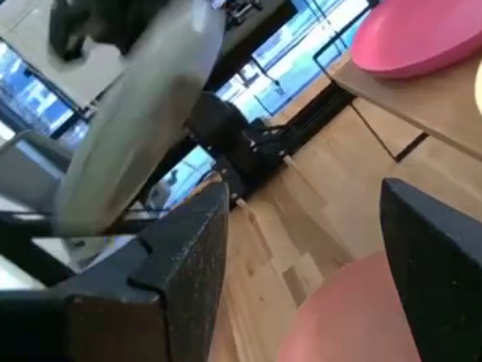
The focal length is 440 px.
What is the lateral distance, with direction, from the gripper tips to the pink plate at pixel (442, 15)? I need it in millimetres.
Best guess: 164 millimeters to the right.
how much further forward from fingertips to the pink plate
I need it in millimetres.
About 346 millimeters, forward only.
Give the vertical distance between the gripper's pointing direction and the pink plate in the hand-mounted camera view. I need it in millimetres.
Should be 5 millimeters up.
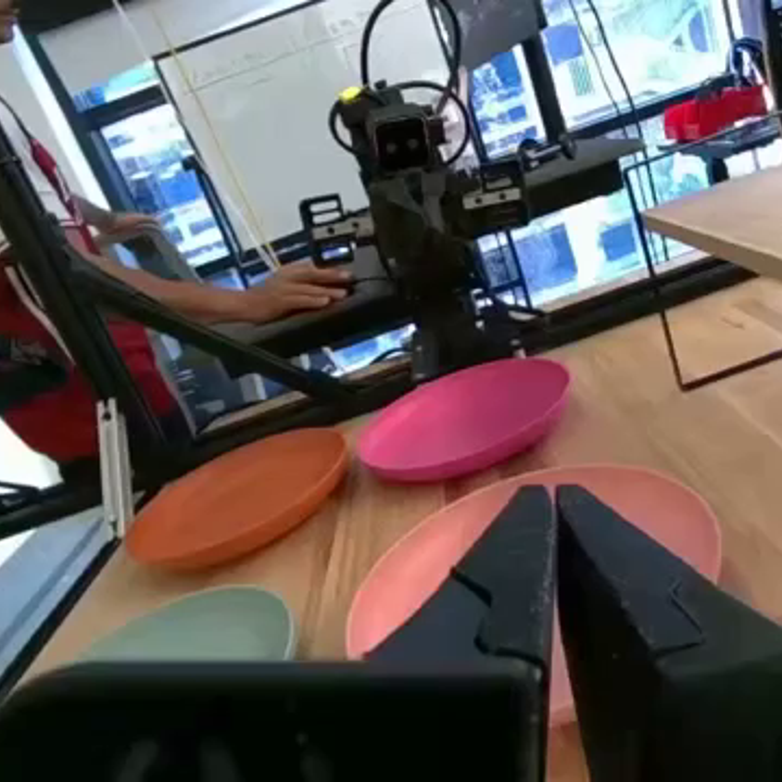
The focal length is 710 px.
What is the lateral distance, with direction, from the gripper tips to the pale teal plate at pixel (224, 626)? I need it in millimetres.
Best guess: 184 millimeters to the left.
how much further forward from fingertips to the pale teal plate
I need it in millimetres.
About 280 millimeters, forward only.
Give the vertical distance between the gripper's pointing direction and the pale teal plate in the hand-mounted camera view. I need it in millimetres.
Should be 248 millimeters down.
